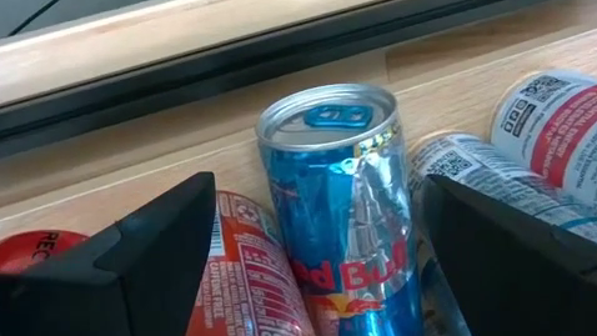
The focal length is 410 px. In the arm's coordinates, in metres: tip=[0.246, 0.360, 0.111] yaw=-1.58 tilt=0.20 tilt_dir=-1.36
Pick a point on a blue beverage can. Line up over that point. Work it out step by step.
Blue beverage can: pixel (331, 141)
Spot straight below the gripper: (301, 159)
Offset right in the image ≈ 0.009 m
Offset up in the image ≈ 0.006 m
Image right, in the arm's axes = (cos(yaw), sin(yaw)) = (cos(-1.58), sin(-1.58)) = (-0.009, -1.000)
Image up, in the arm's axes = (-sin(yaw), cos(yaw)) = (1.000, -0.009)
Move = offset right × image right + offset up × image up = 0.009 × (-0.009, -1.000) + 0.006 × (1.000, -0.009) = (0.006, -0.009) m
Goal = tip + move = (0.246, 0.360) + (0.006, -0.009) = (0.252, 0.351) m
Length of the move = √(0.006² + (-0.009)²) = 0.011 m
Already lined up (within 0.02 m)? 0.011 < 0.02, so yes
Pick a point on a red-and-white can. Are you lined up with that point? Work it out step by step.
Red-and-white can: pixel (583, 129)
Spot straight below the gripper: (301, 159)
Offset right in the image ≈ 0.110 m
Offset up in the image ≈ 0.002 m
Image right, in the arm's axes = (cos(yaw), sin(yaw)) = (cos(-1.58), sin(-1.58)) = (-0.009, -1.000)
Image up, in the arm's axes = (-sin(yaw), cos(yaw)) = (1.000, -0.009)
Move = offset right × image right + offset up × image up = 0.110 × (-0.009, -1.000) + 0.002 × (1.000, -0.009) = (0.001, -0.110) m
Goal = tip + move = (0.246, 0.360) + (0.001, -0.110) = (0.247, 0.250) m
Length of the move = √(0.001² + (-0.110)²) = 0.110 m
Lined up (within 0.02 m)? 0.110 ≥ 0.02, so no
